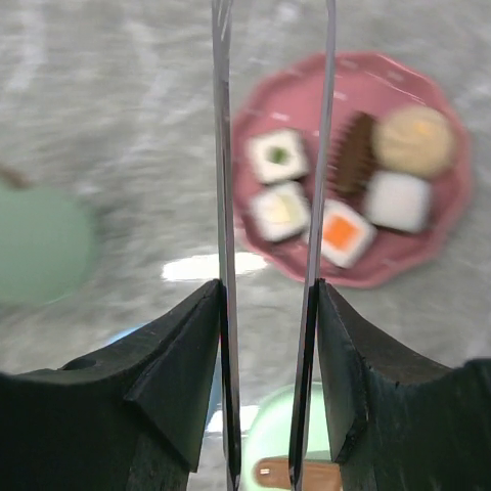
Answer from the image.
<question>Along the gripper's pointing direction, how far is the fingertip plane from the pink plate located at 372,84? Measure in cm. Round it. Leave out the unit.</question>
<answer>24</answer>
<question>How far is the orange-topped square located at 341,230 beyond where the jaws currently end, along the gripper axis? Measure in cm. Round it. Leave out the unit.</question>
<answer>12</answer>
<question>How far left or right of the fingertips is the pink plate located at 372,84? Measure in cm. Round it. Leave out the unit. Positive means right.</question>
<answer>8</answer>
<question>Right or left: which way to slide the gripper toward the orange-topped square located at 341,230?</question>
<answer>right</answer>
